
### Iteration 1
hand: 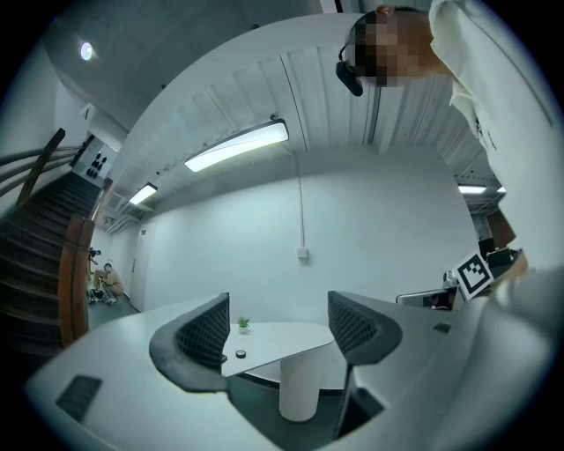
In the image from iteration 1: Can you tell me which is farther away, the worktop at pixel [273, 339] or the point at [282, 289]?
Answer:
the point at [282, 289]

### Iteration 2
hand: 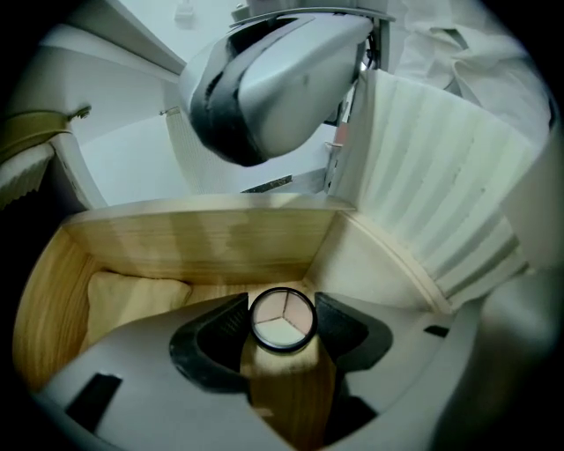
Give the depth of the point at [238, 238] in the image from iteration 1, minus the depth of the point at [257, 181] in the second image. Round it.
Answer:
0.4 meters
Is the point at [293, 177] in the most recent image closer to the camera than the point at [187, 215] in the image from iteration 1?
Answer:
yes
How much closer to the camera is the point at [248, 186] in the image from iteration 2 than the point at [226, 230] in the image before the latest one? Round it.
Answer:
0.5 meters
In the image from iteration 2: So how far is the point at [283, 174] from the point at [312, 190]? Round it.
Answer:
0.4 meters
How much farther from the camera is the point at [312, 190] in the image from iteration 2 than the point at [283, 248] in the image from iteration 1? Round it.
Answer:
0.2 meters
